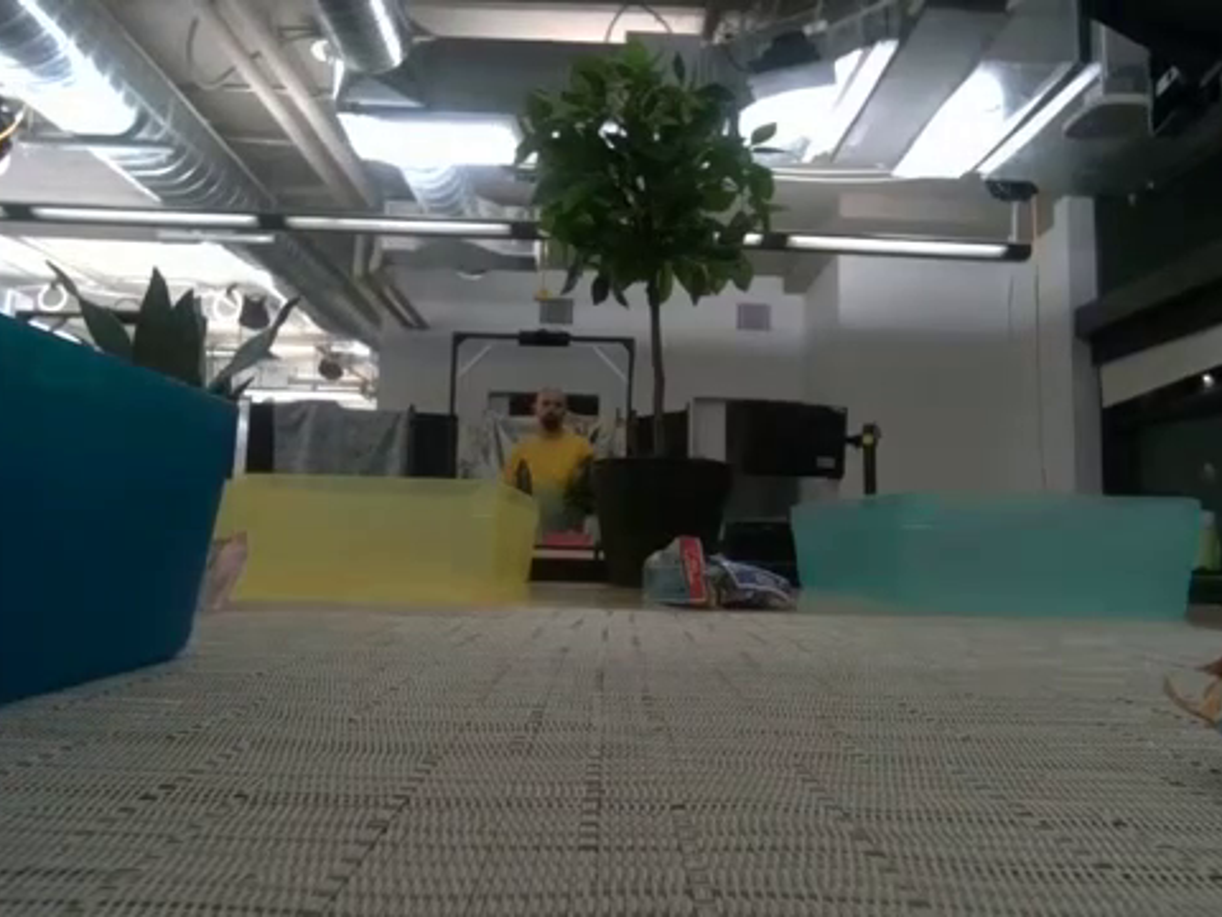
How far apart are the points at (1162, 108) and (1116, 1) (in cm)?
11.6
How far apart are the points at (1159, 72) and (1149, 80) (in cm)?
0.6
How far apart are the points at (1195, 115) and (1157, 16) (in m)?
0.079
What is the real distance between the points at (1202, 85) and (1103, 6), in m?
0.101
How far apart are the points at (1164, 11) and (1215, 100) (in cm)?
8.6
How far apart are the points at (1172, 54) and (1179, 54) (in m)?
0.003
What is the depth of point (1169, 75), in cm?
48.1
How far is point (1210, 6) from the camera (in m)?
0.388
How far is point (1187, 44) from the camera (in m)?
0.414
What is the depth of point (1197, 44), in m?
0.415
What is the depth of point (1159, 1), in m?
0.397
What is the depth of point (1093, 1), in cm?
41.1
